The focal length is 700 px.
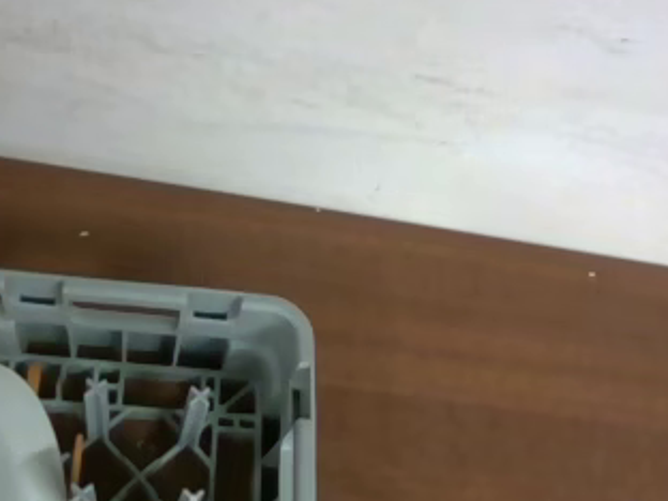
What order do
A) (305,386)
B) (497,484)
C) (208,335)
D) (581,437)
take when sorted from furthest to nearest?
(581,437)
(497,484)
(208,335)
(305,386)

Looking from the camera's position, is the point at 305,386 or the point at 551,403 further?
the point at 551,403

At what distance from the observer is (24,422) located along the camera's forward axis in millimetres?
331

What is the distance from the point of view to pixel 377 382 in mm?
492

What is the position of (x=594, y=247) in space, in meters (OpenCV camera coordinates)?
(0.217, -0.001, 0.603)

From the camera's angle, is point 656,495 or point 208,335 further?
point 656,495

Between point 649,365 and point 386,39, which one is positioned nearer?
point 386,39

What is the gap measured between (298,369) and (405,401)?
146 mm

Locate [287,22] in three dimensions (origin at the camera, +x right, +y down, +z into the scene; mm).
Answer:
(-28, -132, 414)

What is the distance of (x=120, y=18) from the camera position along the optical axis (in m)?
0.410

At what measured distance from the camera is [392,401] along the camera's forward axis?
487 mm

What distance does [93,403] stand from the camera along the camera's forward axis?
37.7 cm

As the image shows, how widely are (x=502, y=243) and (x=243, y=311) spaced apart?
0.283 metres

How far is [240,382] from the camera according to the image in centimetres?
43.7

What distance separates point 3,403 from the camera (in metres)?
0.313

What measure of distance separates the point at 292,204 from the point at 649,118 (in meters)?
0.256

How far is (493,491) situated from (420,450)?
0.184 ft

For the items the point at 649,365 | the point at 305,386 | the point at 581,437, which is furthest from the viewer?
the point at 649,365

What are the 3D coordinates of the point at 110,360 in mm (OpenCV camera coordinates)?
(-141, 69, 424)

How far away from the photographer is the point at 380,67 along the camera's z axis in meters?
0.442

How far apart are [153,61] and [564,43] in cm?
24.8

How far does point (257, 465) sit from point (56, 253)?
0.206 metres

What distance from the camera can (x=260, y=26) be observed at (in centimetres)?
41.7
